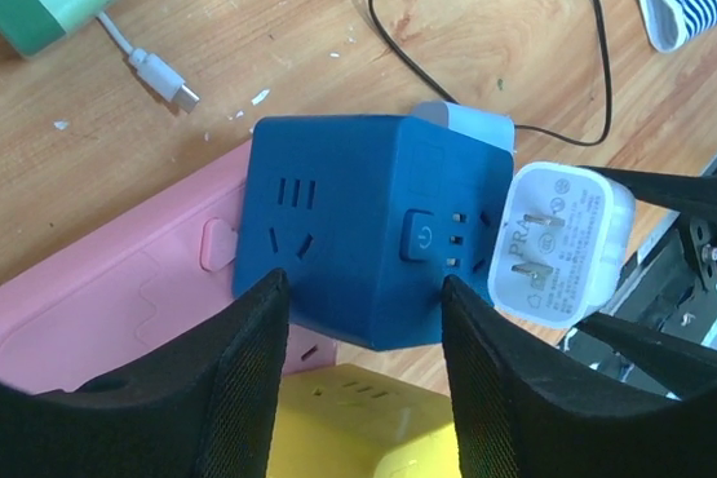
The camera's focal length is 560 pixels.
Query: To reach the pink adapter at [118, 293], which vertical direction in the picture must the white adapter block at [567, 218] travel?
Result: down
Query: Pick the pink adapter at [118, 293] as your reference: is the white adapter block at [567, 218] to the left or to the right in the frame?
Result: right
